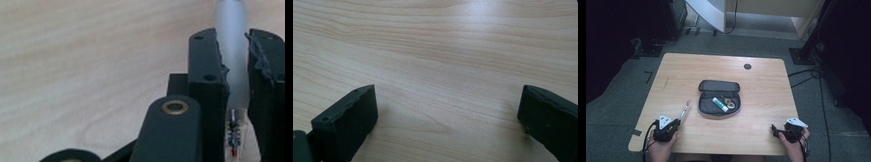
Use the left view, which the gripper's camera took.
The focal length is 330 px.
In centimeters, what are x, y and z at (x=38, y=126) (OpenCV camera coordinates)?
(-4.0, 1.7, 13.8)

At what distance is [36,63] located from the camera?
15.0cm

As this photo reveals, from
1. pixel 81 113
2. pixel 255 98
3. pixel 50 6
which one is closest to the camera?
pixel 255 98

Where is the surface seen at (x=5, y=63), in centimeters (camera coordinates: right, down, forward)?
(-5.8, -0.8, 15.2)

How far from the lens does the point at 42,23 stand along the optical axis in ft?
0.522

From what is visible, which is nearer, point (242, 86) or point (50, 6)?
point (242, 86)

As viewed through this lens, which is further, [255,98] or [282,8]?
[282,8]

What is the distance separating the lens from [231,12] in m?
0.109

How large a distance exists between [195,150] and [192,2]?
0.349ft

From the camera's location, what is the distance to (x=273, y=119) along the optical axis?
76 millimetres

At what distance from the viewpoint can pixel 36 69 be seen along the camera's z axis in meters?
0.149

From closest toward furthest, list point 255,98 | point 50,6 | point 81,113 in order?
point 255,98
point 81,113
point 50,6

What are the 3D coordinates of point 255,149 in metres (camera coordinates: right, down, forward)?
(0.039, 0.024, 0.109)

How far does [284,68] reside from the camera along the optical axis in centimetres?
7.9

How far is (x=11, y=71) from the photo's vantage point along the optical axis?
0.493 feet

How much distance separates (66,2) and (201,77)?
10.3cm

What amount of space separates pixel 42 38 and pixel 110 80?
1.52 inches

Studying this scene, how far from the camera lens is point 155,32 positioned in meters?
0.149

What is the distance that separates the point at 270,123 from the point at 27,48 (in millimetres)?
115

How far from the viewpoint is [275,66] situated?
7.9cm
